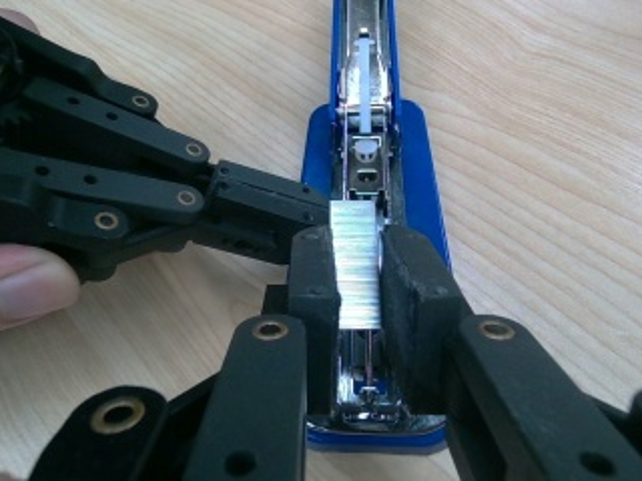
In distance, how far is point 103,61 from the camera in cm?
23.4

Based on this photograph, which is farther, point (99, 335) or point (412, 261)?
point (99, 335)

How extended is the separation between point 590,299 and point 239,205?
12.0 cm

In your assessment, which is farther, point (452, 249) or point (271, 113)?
point (271, 113)

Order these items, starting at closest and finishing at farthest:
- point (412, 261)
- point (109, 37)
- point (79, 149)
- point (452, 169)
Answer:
point (412, 261)
point (79, 149)
point (452, 169)
point (109, 37)

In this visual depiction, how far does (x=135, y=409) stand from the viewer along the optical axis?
0.185ft

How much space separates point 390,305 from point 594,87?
169 mm

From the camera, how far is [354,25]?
0.577 feet

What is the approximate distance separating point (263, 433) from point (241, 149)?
0.524 feet

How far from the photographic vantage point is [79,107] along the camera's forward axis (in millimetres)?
118

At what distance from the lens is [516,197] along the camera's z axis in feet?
0.551

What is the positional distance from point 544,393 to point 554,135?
15.6 centimetres

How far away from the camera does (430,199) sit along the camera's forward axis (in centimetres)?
15.9

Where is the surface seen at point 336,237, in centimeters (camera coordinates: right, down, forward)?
(0.3, -0.1, 9.7)

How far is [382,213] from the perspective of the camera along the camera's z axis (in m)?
0.122

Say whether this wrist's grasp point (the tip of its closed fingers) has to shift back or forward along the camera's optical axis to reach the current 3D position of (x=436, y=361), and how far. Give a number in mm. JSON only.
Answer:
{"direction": "back", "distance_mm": 38}

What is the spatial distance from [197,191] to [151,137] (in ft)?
0.071

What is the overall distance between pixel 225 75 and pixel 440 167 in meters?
0.117

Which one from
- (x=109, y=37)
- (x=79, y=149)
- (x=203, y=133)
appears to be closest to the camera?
(x=79, y=149)

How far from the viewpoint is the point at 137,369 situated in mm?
152

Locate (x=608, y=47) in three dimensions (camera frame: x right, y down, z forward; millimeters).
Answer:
(133, -90, 200)

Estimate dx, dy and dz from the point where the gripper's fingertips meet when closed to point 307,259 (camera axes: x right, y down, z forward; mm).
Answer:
(-12, -3, -28)

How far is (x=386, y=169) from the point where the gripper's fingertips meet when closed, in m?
0.044

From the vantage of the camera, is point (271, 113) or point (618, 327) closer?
point (618, 327)

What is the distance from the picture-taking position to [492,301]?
0.150 m

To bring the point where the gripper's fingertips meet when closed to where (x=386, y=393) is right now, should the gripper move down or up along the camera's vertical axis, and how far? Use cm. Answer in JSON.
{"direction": "down", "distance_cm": 3.0}

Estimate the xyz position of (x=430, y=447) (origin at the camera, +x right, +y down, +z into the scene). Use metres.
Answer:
(0.032, 0.061, 0.127)
